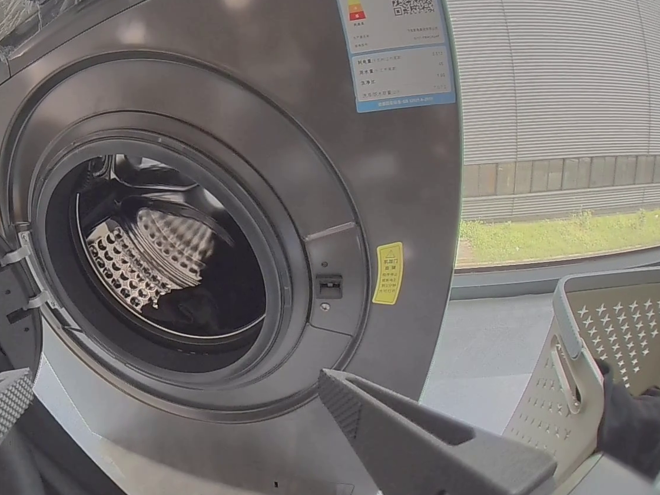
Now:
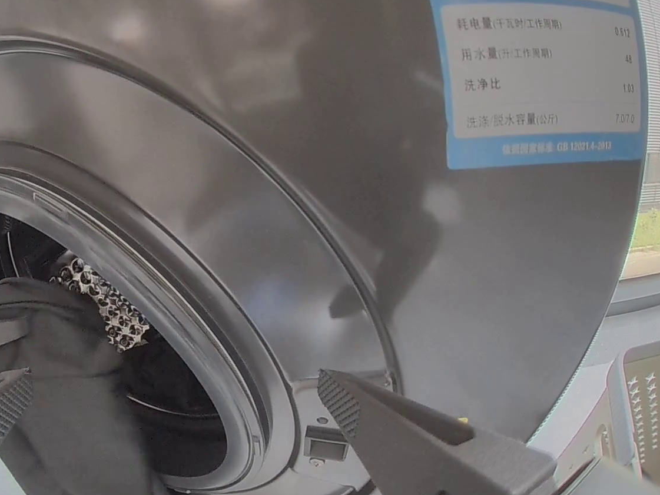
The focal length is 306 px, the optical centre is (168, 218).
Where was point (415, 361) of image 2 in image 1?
[363, 206]
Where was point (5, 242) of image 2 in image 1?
[74, 201]
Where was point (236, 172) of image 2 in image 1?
[277, 120]
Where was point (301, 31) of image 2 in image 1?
[303, 67]
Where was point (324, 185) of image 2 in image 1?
[312, 123]
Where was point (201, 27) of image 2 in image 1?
[265, 63]
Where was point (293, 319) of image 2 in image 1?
[303, 191]
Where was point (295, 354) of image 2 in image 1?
[305, 214]
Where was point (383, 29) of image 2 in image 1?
[331, 66]
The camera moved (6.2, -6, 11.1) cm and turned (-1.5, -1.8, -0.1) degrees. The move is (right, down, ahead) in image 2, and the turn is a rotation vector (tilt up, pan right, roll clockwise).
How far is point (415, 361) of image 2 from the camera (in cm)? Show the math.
Same point in image 1: (363, 206)
Lens distortion: too large to triangulate
Estimated depth: about 7.7 cm
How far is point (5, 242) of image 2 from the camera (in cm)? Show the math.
Same point in image 1: (74, 201)
Lens distortion: too large to triangulate
Estimated depth: about 30.5 cm
